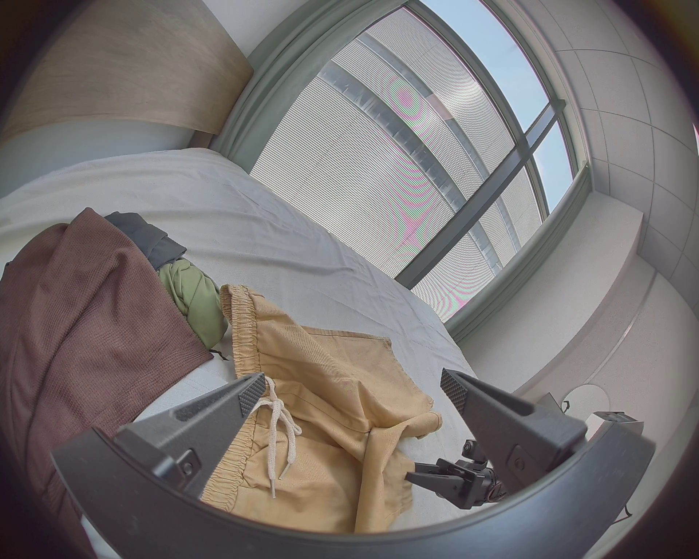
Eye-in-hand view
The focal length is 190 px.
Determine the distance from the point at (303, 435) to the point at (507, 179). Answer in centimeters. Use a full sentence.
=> The estimated distance from the point at (507, 179) to the point at (303, 435) is 185cm.
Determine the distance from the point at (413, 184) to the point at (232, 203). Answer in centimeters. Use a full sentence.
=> The estimated distance from the point at (232, 203) to the point at (413, 184) is 112cm.
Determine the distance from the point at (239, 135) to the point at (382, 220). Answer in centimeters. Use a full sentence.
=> The estimated distance from the point at (382, 220) to the point at (239, 135) is 101cm.
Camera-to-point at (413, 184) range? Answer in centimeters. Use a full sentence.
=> The camera's distance to the point at (413, 184) comes out to 117cm.
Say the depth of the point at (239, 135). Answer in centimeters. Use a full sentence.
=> From where the picture was taken, the point at (239, 135) is about 73cm away.
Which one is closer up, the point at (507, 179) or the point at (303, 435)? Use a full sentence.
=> In the depth comparison of the point at (507, 179) and the point at (303, 435), the closer one is the point at (303, 435).
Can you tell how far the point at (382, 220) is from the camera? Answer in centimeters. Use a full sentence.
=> The camera depth at the point at (382, 220) is 127cm.
